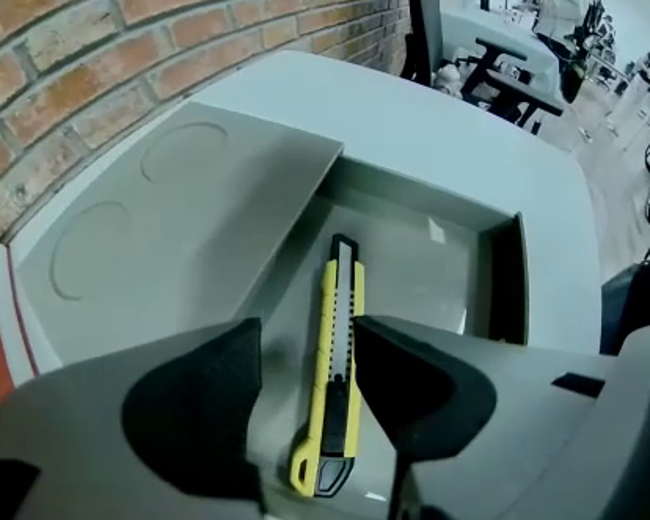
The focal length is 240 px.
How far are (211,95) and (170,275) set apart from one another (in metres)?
0.311

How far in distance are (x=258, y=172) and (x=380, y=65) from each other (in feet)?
3.394

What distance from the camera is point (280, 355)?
0.498ft

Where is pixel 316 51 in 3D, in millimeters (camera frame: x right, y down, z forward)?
(-11, -509, 440)

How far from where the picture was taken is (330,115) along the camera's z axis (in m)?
0.255

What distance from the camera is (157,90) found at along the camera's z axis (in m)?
0.227

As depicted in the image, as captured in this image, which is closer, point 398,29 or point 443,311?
point 443,311

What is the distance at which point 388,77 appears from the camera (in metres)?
0.311

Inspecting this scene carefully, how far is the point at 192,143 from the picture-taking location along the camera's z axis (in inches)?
6.37

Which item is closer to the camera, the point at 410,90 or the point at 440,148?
the point at 440,148

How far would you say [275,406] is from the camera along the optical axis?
141mm

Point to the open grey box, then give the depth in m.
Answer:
[435,217], 0.199 m

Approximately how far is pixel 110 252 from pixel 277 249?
0.110 meters

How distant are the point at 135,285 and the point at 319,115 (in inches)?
10.32

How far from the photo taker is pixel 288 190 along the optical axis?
14.6 centimetres

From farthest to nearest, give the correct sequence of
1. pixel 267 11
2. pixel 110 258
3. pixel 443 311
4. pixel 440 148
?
pixel 267 11 > pixel 440 148 > pixel 443 311 > pixel 110 258

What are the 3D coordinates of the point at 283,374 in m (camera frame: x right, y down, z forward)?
(-0.025, 0.074, 0.148)

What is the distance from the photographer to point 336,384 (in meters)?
0.137
